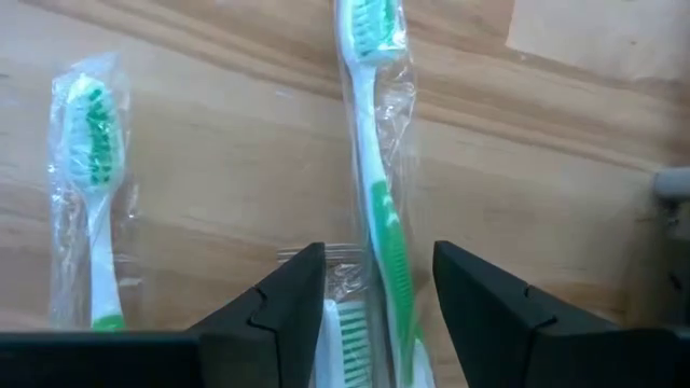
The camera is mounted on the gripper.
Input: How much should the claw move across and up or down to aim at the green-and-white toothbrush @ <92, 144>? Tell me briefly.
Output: Needs 81 millimeters left and 35 millimeters up to point at the green-and-white toothbrush @ <92, 144>.
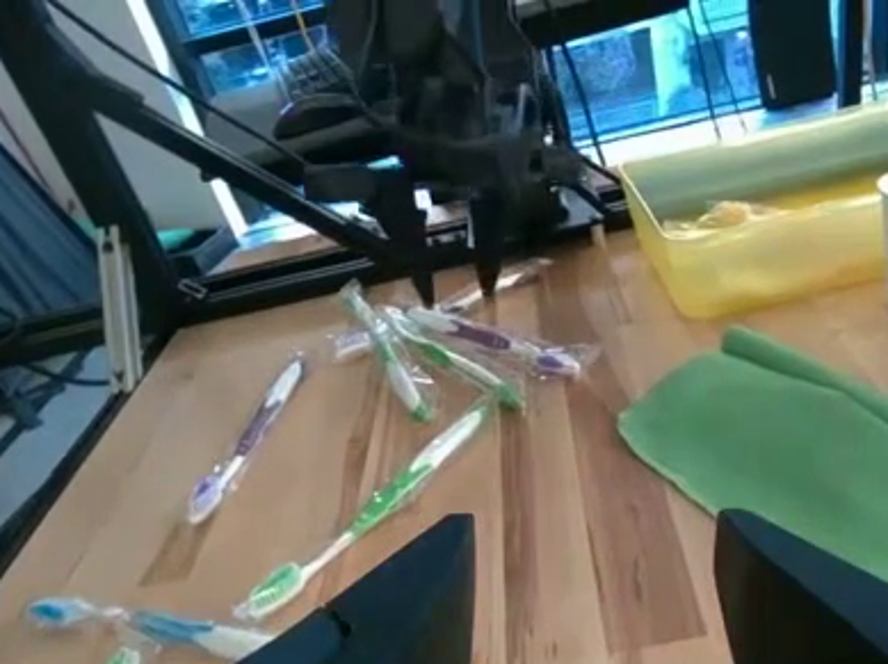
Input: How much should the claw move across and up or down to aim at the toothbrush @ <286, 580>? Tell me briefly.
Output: Needs 142 millimeters left and 163 millimeters down to point at the toothbrush @ <286, 580>.
